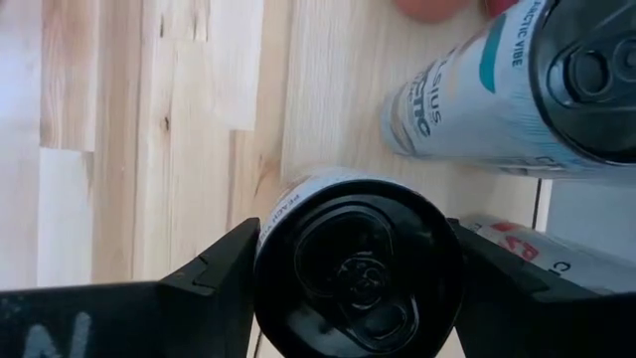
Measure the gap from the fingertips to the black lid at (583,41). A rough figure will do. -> 0.08 m.
